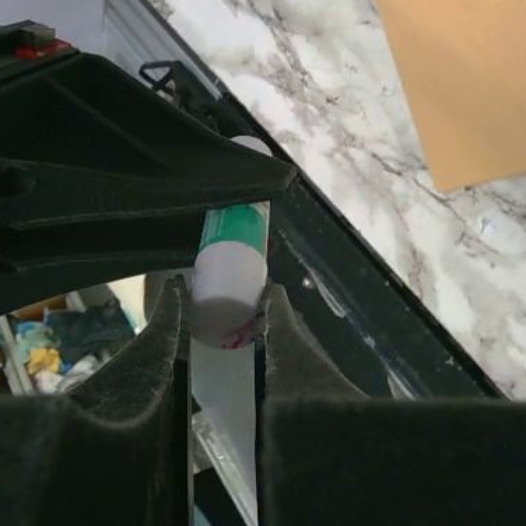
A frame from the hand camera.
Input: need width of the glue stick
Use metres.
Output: 0.019 m.
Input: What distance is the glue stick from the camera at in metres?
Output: 0.142 m.
